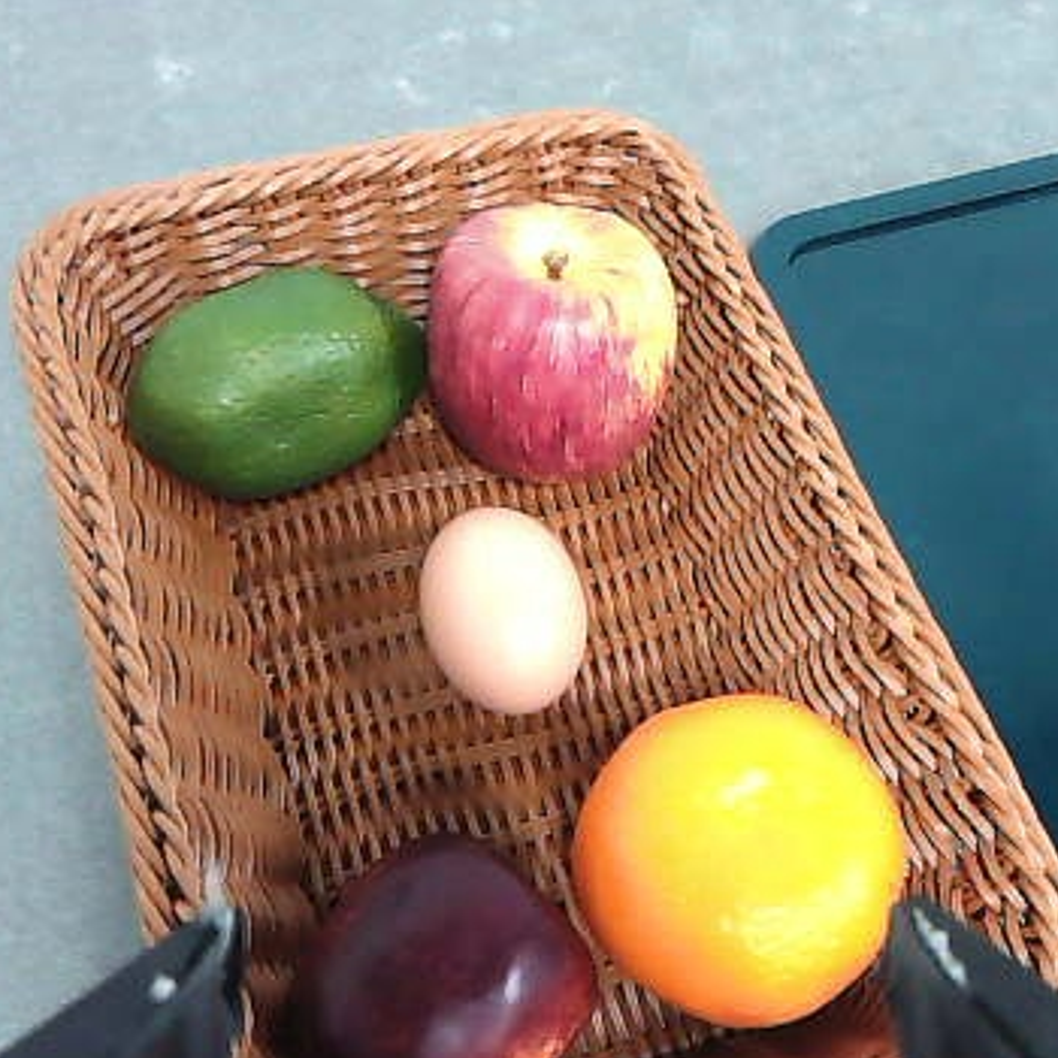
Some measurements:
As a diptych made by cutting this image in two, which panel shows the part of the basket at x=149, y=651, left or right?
left
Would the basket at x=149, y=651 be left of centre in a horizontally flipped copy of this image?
no
